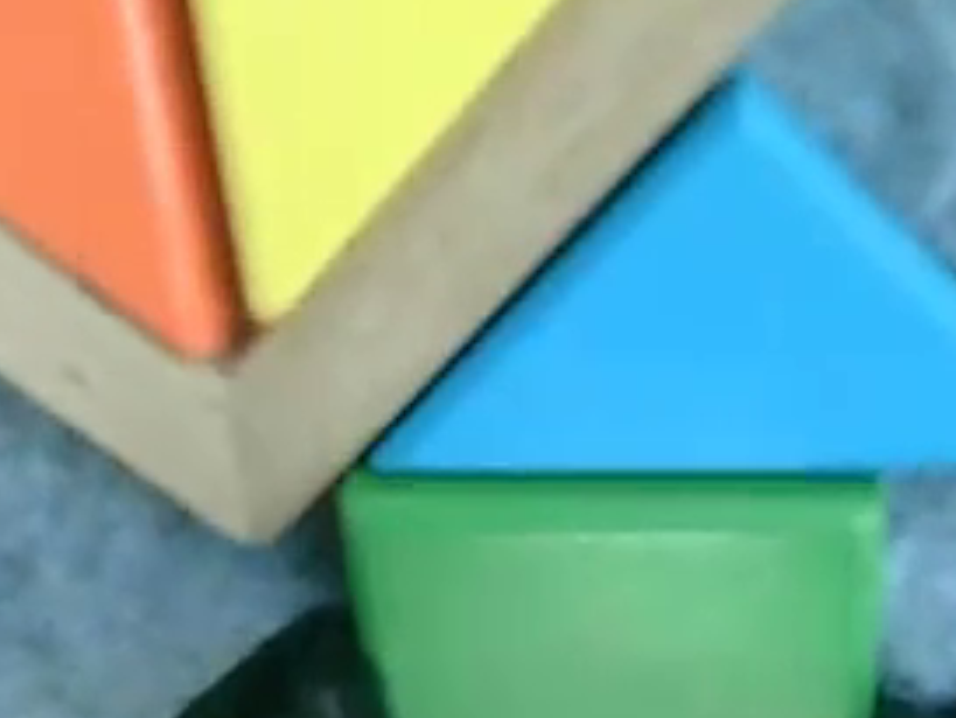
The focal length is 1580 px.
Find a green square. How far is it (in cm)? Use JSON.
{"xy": [625, 660], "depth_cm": 10.9}
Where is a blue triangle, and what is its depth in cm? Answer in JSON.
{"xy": [740, 316], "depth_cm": 9.9}
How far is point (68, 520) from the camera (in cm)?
11.5
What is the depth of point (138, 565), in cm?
11.6
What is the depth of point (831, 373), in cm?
10.0
